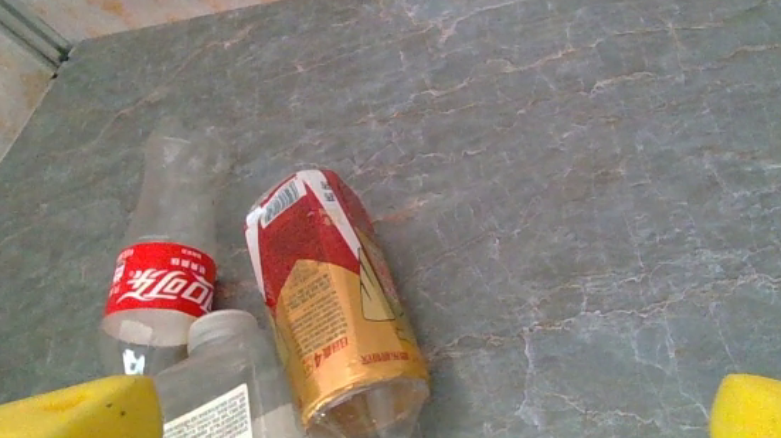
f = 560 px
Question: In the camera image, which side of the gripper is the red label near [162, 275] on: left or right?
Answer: left

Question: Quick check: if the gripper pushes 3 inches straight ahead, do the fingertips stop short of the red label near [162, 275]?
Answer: yes

